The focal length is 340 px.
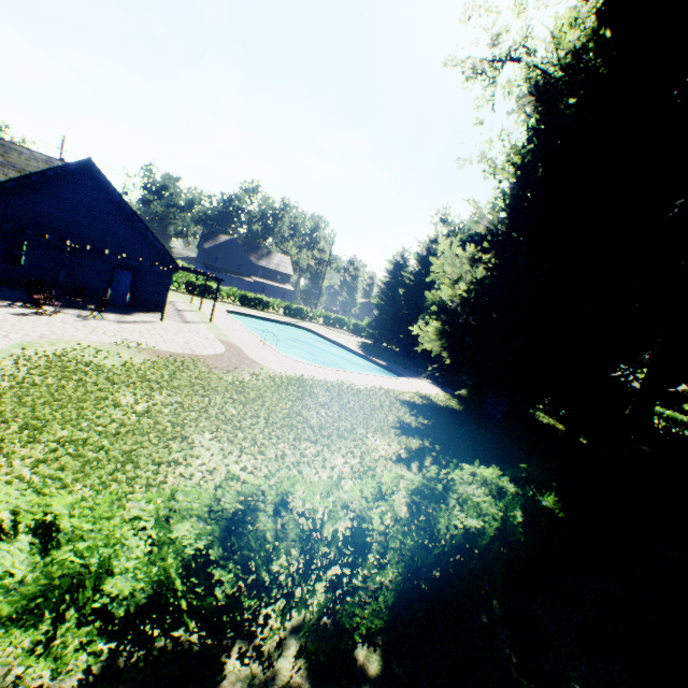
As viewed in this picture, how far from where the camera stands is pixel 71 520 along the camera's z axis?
2.80 metres

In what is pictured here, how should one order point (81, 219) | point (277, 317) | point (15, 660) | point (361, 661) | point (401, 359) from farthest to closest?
point (277, 317)
point (401, 359)
point (81, 219)
point (361, 661)
point (15, 660)

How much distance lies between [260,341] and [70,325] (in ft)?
32.5

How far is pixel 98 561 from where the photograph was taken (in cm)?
246

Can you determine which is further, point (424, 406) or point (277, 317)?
point (277, 317)

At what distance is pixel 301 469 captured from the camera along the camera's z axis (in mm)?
7891

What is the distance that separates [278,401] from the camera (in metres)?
12.0

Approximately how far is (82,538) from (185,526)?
761 mm

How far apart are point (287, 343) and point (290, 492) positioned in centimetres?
3658

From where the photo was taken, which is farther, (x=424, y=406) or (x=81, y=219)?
(x=81, y=219)

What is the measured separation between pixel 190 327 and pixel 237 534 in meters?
19.9

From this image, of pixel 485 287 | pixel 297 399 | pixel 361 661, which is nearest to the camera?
pixel 361 661

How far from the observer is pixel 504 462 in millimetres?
12133

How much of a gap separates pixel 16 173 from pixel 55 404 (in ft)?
68.2

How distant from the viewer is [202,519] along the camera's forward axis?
3322 millimetres

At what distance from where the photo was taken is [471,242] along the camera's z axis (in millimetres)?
52281

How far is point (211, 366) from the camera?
14.1 metres

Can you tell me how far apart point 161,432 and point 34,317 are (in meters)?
10.9

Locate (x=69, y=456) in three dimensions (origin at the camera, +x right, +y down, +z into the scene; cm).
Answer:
(-484, 198, 607)

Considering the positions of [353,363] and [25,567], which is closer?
[25,567]

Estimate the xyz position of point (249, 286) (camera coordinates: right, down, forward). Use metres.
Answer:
(-21.05, -12.87, 77.00)

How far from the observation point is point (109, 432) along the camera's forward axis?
281 inches

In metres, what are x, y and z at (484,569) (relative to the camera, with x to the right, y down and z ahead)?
(2.05, 3.30, 5.04)
